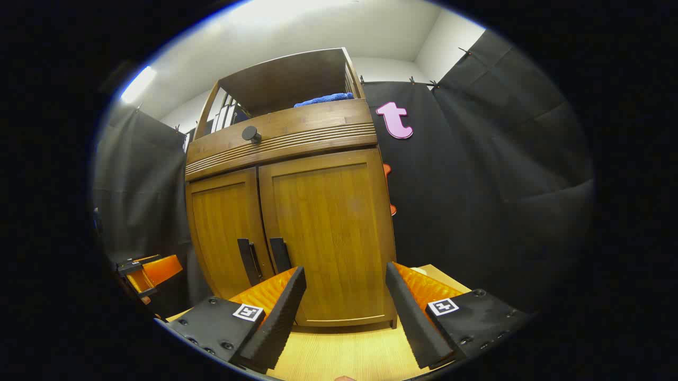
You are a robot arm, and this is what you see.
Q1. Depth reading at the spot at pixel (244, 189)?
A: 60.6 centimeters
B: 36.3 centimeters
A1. B

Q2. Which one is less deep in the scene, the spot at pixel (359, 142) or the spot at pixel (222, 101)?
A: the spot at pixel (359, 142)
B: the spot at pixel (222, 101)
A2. A

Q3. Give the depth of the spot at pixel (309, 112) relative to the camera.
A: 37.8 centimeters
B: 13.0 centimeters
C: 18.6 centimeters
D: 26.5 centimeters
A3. A

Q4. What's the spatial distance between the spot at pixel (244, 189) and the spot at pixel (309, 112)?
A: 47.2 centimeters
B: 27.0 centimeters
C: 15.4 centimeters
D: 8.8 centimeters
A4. B

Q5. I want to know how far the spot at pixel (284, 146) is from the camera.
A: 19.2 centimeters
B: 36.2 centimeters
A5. B

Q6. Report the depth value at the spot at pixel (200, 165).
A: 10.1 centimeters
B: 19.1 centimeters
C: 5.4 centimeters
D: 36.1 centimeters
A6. D

